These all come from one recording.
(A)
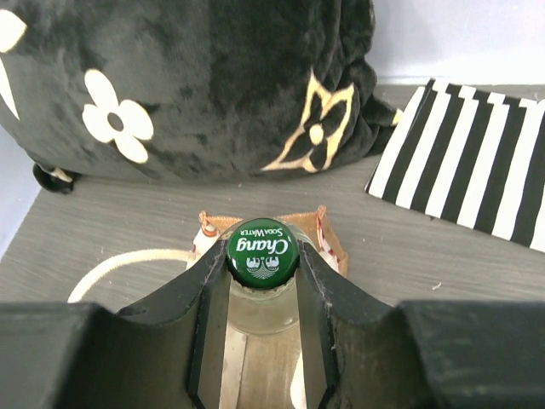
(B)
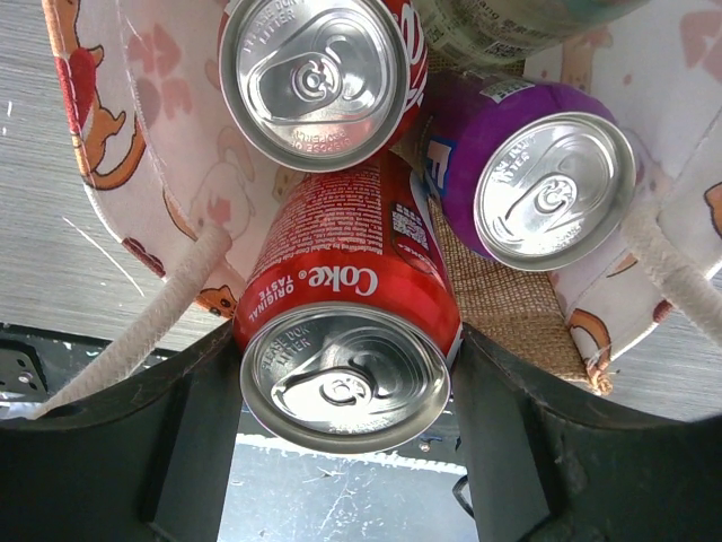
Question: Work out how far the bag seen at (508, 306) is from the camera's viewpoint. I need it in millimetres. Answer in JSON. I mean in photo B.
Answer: {"answer_mm": 178}

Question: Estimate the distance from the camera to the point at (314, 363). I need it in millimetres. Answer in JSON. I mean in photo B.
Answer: {"answer_mm": 109}

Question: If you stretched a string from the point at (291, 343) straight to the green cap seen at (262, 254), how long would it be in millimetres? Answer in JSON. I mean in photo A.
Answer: {"answer_mm": 326}

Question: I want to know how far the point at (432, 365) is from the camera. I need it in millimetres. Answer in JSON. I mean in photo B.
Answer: {"answer_mm": 108}

